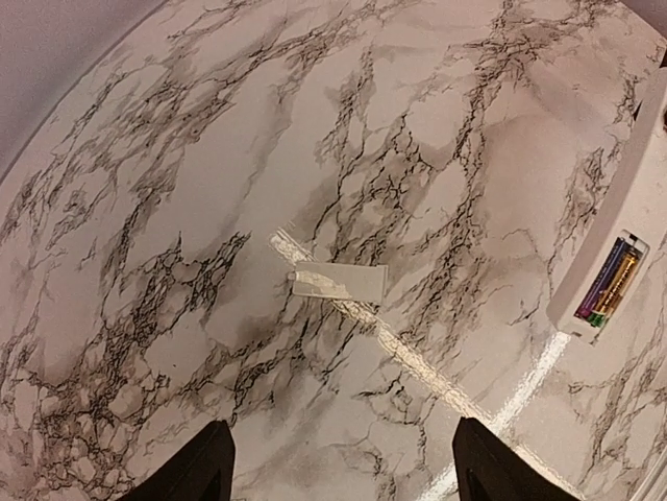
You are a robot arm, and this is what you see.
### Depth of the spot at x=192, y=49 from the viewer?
Roughly 295 millimetres

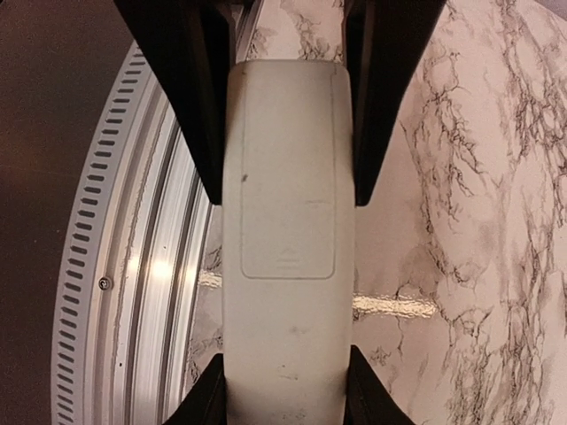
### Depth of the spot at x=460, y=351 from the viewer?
Roughly 209 millimetres

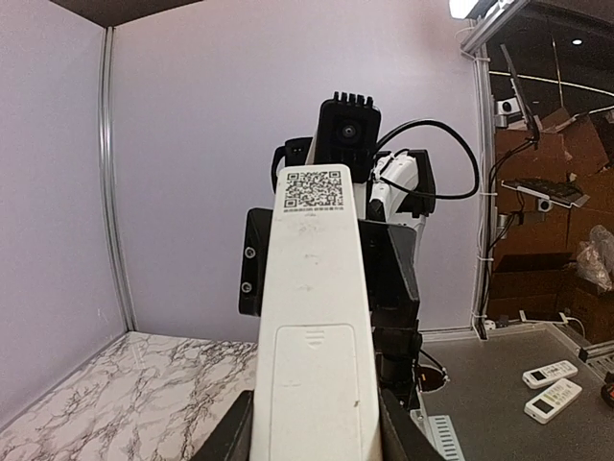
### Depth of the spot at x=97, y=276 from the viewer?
Roughly 778 millimetres

